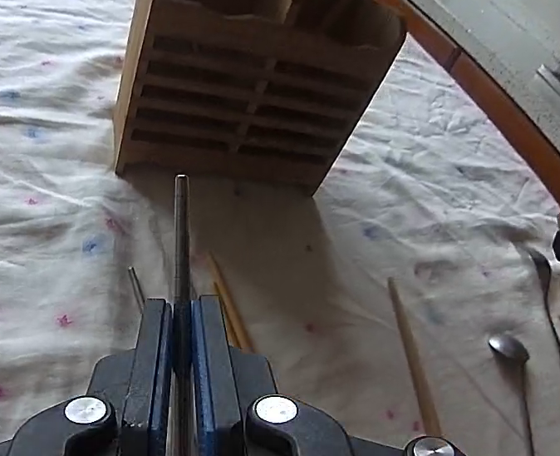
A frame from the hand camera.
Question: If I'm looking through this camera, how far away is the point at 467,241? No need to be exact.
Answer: ~40 cm.

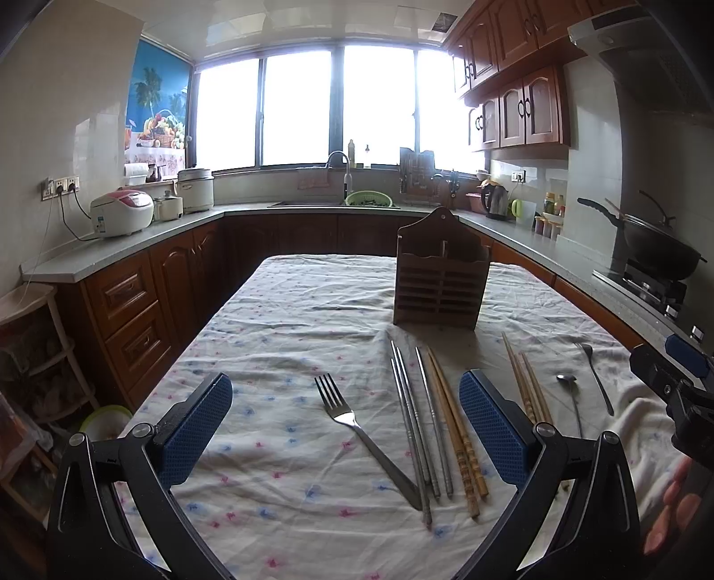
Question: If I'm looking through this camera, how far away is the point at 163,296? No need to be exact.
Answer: ~103 cm.

